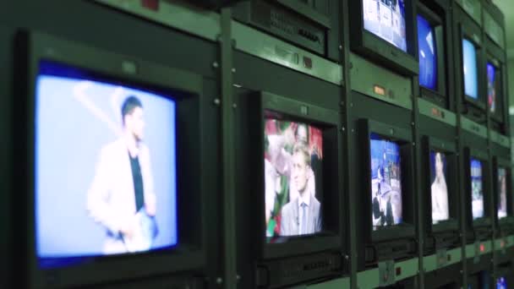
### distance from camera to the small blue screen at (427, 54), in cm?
around 162.7 centimeters

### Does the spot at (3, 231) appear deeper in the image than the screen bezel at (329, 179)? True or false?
false

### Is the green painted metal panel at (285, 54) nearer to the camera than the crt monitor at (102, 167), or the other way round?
the crt monitor

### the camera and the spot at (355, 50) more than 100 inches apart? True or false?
false

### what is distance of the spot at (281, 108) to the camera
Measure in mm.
around 1076 millimeters

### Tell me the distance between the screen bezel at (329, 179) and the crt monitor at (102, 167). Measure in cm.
around 42.7 centimeters

